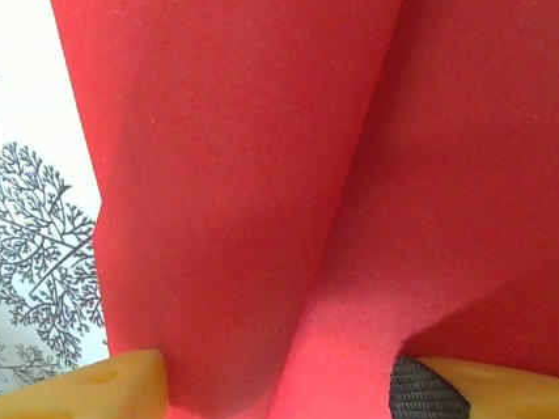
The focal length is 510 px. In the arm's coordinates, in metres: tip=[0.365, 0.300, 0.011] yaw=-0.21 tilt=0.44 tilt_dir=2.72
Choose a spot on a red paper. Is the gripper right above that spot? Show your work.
Red paper: at (492, 227)
Going straight down, the gripper lands at: (300, 362)
Gap right in the image ≈ 0.030 m
Gap up in the image ≈ 0.033 m
Image right, in the arm's axes = (cos(yaw), sin(yaw)) = (cos(-0.21), sin(-0.21)) = (0.978, -0.208)
Image up, in the arm's axes = (-sin(yaw), cos(yaw)) = (0.208, 0.978)
Move = gap right × image right + gap up × image up = 0.030 × (0.978, -0.208) + 0.033 × (0.208, 0.978) = (0.036, 0.026) m
Goal = tip + move = (0.365, 0.300) + (0.036, 0.026) = (0.401, 0.326) m
Length of the move = √(0.036² + 0.026²) = 0.044 m
Lined up (within 0.02 m)? 0.044 ≥ 0.02, so no
